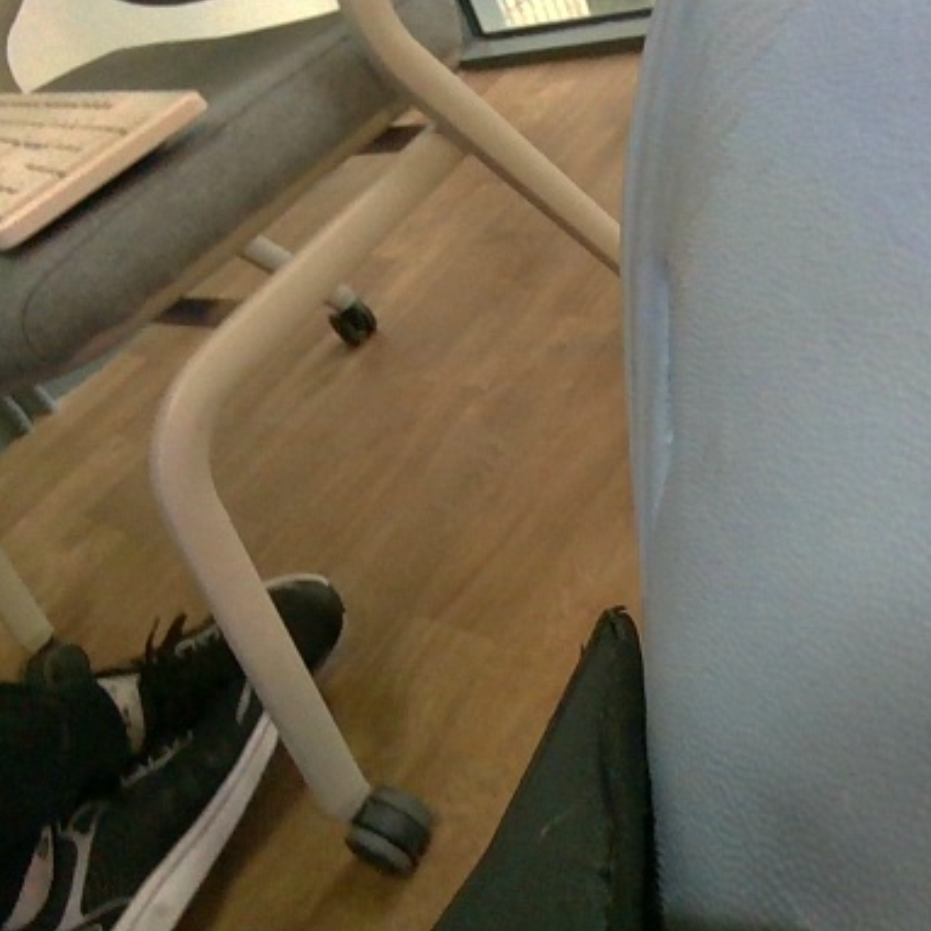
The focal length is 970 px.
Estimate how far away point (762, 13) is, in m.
0.080
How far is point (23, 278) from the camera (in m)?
0.500
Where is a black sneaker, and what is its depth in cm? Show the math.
Location: (137, 849)
Edges: (79, 807), (196, 891)
Size in pixels = sqrt((196 - 79)^2 + (891 - 807)^2) = 144 px
Physical size: about 9.4 cm
Depth = focal length * physical size / size in pixels = 970 * 9.4 / 144 = 63.3 cm
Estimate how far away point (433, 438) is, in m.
1.037
